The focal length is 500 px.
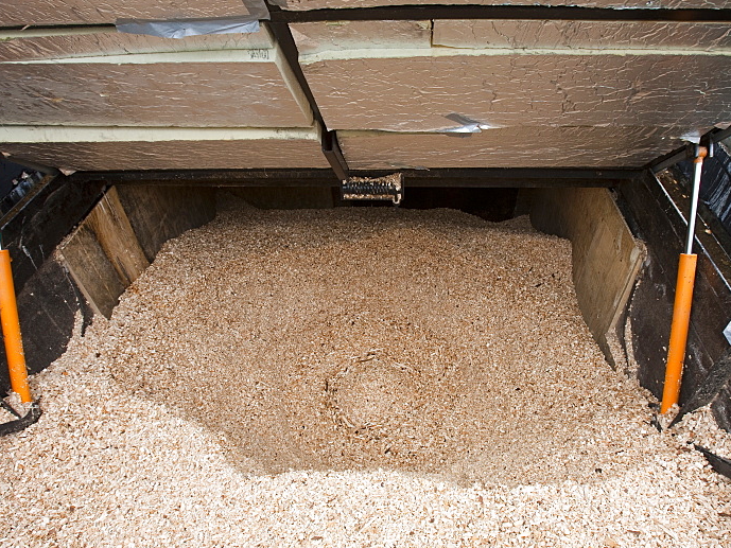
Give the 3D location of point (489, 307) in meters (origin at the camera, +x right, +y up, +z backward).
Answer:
(0.69, -0.19, -2.71)

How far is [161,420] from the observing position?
2.08 meters

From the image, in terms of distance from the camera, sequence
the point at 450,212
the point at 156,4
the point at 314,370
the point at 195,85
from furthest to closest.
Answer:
the point at 450,212
the point at 314,370
the point at 195,85
the point at 156,4

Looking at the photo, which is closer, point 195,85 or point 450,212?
point 195,85

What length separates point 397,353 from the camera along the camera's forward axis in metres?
2.61

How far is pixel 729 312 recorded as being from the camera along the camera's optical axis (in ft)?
5.33

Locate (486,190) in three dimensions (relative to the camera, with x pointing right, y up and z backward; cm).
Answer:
(98, 67, -396)

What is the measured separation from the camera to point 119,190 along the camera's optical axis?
9.08 feet

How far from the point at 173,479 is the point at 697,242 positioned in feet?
7.02

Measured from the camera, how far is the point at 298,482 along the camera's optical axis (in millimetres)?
1763

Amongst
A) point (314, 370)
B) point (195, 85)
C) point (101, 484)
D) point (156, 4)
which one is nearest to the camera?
point (156, 4)

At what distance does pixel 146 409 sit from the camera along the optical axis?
83.8 inches

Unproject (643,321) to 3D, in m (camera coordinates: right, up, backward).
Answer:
(1.22, -0.21, -2.09)

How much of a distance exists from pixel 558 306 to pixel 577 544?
4.69 feet

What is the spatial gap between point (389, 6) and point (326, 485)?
1.48 m

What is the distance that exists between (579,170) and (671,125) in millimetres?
595

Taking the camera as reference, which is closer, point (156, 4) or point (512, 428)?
point (156, 4)

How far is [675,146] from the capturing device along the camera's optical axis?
5.88ft

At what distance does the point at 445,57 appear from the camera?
125 cm

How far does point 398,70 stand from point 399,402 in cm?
157

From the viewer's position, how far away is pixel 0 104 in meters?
1.70

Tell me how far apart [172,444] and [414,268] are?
1.61 m

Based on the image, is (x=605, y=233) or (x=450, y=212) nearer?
(x=605, y=233)
